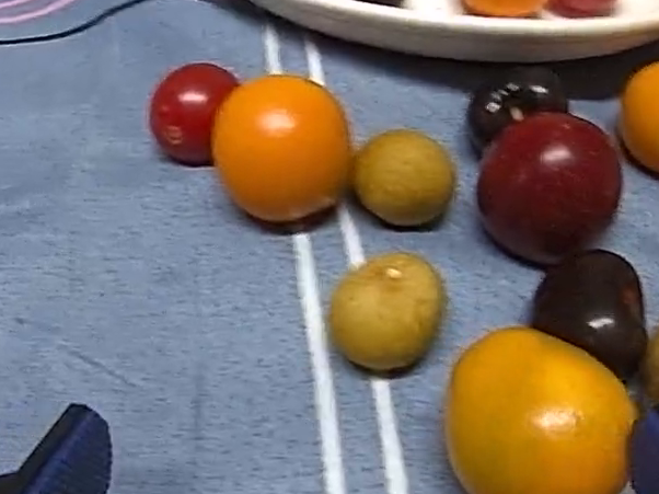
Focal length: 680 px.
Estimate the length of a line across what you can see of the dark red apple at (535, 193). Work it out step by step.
Actual span ≈ 4.0 cm
Opposite edges: (480, 219), (618, 154)
Span in the image = √((618 − 480)² + (219 − 154)²) = 153 px
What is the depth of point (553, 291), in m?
0.148
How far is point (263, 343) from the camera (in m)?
0.162
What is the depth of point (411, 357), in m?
0.149
